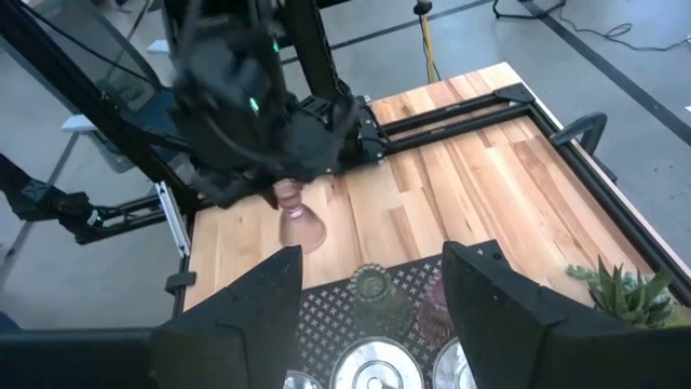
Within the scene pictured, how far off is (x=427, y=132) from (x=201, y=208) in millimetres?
512

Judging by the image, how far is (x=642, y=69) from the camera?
6.448ft

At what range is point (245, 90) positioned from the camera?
253 millimetres

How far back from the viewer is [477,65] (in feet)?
7.75

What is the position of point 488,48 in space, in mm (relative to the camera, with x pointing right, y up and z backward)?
(1035, 1045, -2451)

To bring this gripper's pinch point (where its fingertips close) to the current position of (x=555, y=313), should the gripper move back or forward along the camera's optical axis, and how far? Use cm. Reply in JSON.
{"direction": "back", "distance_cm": 4.8}

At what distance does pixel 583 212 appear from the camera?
555 mm

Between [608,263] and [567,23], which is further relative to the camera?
[567,23]

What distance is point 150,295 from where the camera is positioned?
1735 mm

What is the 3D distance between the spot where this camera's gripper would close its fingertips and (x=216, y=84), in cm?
18.5

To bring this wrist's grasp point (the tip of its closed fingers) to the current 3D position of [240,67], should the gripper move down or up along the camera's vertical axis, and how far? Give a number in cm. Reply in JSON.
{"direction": "up", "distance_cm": 11.5}

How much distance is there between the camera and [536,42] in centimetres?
235.9

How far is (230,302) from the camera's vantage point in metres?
0.07

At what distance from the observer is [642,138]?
1.69 meters

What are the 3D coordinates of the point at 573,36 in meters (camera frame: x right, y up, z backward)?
(1.541, 1.062, -2.297)

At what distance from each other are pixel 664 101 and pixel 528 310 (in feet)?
8.00

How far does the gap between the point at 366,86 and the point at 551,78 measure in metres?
1.16

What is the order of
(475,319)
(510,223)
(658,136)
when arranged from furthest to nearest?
(658,136), (510,223), (475,319)

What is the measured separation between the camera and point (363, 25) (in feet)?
9.92

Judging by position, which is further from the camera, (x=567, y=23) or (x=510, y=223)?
(x=567, y=23)

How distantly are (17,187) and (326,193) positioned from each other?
57.6 cm

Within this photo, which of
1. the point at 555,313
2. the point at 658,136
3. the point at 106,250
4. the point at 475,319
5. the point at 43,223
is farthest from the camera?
the point at 43,223

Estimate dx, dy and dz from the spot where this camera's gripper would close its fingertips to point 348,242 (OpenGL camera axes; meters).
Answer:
(0.000, -0.065, -0.517)

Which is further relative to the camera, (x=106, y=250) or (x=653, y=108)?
(x=106, y=250)

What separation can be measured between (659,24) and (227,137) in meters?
2.99

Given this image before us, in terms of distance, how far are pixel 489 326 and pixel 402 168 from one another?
0.64 metres

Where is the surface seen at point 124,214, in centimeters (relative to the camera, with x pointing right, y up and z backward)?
(-50.5, -4.3, -80.6)
